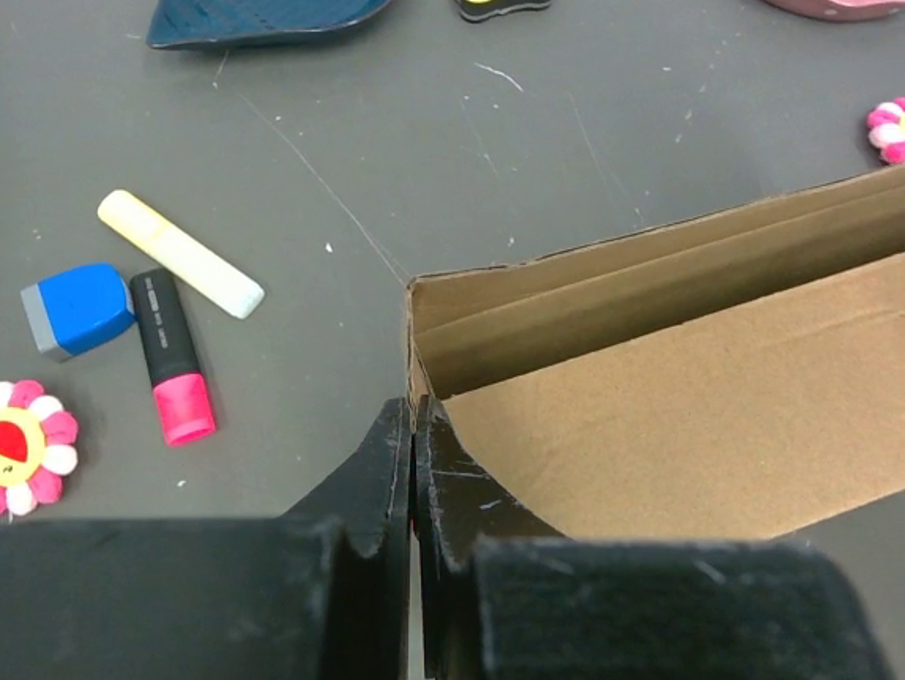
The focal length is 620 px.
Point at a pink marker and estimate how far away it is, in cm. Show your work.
Position in the image: (185, 412)
Endpoints: (147, 362), (194, 350)
Apparent span = √((194 - 147)² + (362 - 350)²) = 49 px
Physical span ≈ 2.6 cm
Distance = focal length · physical span / apparent span = 620 · 2.6 / 49 = 32.9 cm
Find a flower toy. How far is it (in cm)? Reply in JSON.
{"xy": [10, 459], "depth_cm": 31.3}
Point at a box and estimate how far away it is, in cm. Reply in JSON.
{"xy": [696, 377], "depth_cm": 17.4}
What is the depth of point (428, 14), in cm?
45.4
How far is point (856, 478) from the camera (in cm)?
16.6
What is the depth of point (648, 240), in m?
0.169
